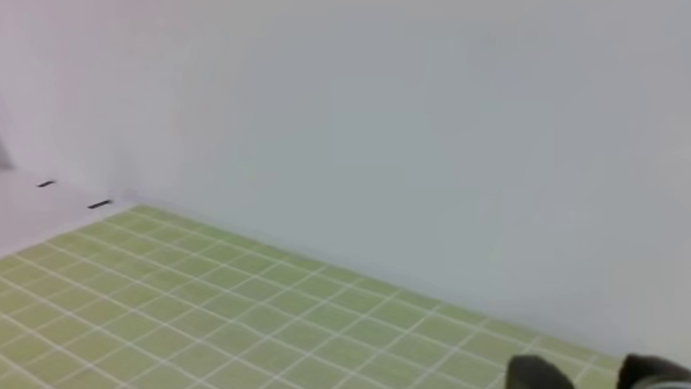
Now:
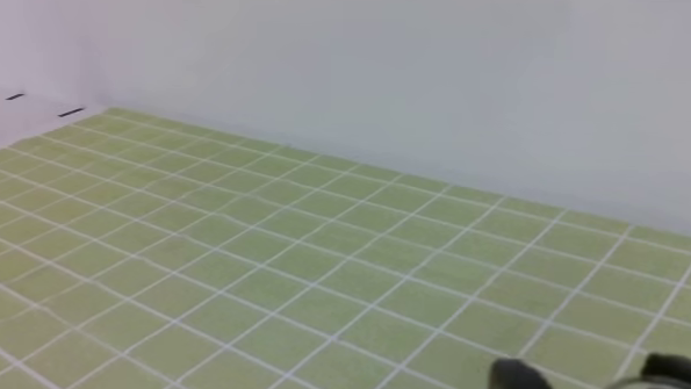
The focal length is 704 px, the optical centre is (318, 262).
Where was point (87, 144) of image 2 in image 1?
[117, 242]
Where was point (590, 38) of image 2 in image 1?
[560, 198]
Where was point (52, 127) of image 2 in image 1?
[85, 222]
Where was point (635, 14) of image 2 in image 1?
[597, 183]
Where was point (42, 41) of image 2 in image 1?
[76, 138]
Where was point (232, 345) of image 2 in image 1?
out of view
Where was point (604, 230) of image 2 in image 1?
[572, 356]
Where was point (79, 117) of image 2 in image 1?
[109, 213]
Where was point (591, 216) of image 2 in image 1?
[562, 342]
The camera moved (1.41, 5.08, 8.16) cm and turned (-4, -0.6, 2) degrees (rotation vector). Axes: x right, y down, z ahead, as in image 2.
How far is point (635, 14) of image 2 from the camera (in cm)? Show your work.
In image 1: (597, 183)
Lens distortion: small
Corrected for the turn = (597, 183) rotated by (4, 0.6, -2) degrees = (605, 122)
Shift in y = 122 − 14 = 108 px
Pixels from centre = 122 − 262 = -140 px
Depth = (focal length × move down − pixels from centre × move ahead) / shift = (704 × 5.08 − (-140) × 8.16) / 108 = (3576.32 − (-1142.4)) / 108 = 4718.72 / 108 = 43.7 cm
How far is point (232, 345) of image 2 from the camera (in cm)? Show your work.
In image 1: out of view, so can't triangulate
Depth by eye ≈ 41.1 cm
